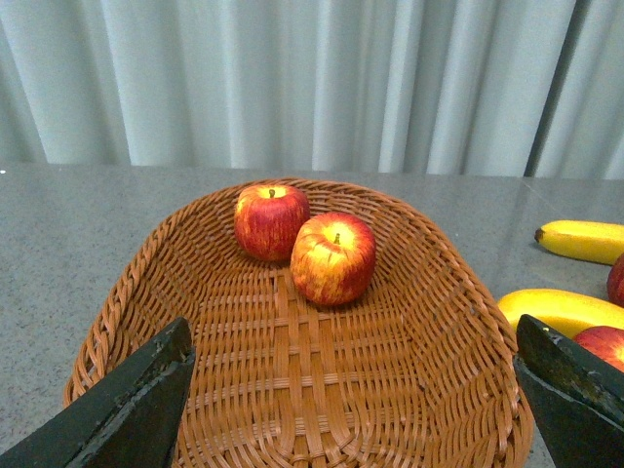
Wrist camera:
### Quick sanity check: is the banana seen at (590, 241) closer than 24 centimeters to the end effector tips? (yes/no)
no

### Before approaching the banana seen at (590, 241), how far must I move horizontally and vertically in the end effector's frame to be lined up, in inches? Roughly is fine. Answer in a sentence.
The alignment correction needed for the banana seen at (590, 241) in gripper coordinates is 11 inches right and 5 inches down.

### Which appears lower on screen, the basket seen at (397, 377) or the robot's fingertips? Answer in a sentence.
In the shot, the basket seen at (397, 377) appears lower than the robot's fingertips.

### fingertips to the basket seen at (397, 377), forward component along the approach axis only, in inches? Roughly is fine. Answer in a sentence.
Along where the gripper points, the separation between its tips and the basket seen at (397, 377) is 4 inches.

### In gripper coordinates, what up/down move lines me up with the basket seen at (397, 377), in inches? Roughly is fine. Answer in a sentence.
The up/down move of the end effector in its own frame that lines it up with the basket seen at (397, 377) is 6 inches down.

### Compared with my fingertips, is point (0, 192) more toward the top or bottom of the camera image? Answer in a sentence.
Point (0, 192) is closer to the top edge than the fingertips.

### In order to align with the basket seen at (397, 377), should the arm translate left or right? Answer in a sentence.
The side of the gripper that the basket seen at (397, 377) is on is the right.

